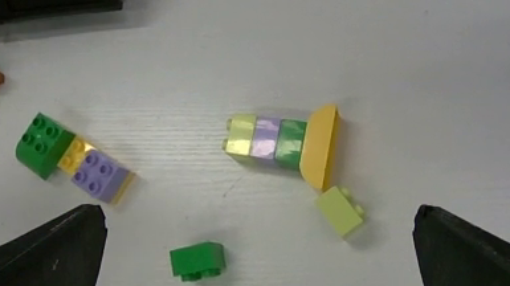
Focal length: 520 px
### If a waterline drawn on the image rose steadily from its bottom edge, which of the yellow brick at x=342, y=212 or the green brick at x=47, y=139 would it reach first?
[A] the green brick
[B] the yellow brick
B

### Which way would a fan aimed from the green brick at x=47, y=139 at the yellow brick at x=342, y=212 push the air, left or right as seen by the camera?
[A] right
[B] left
A

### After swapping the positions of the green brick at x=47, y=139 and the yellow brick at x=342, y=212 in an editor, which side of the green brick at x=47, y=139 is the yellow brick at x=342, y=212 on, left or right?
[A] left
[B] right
A

